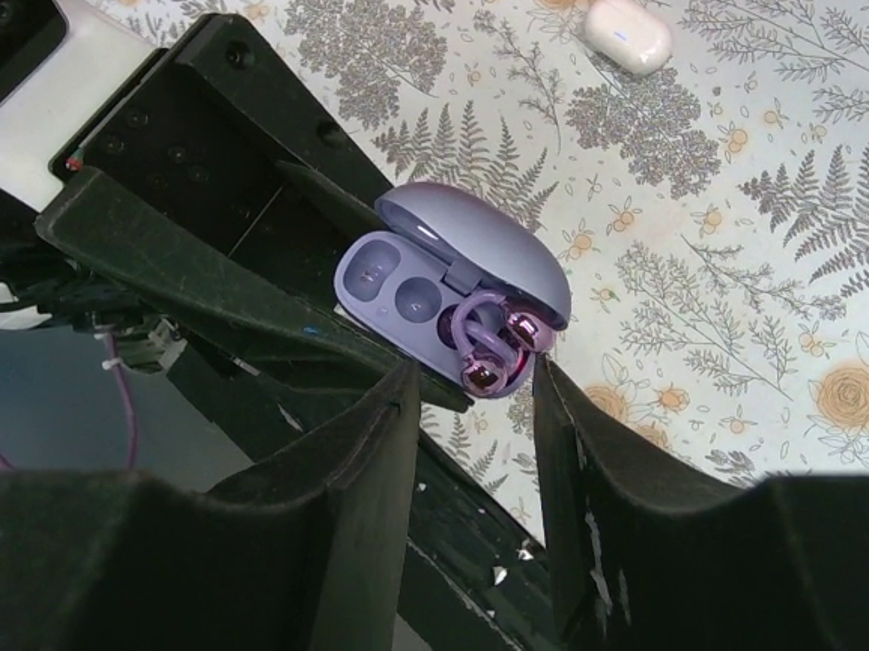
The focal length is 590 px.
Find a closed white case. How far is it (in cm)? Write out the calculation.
Pixel: (629, 32)
Endpoints: (590, 6), (664, 63)
Size in the image = √((664 − 590)² + (63 − 6)²) = 93 px
Real size ≈ 6.8 cm
Distance = focal length × real size ÷ size in the image = 590 × 6.8 ÷ 93 = 43.1 cm
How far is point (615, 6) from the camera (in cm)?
41.7
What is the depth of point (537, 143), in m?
0.46
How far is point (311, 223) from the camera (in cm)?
21.2
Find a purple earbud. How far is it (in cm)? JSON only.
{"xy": [489, 348], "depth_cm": 16.6}
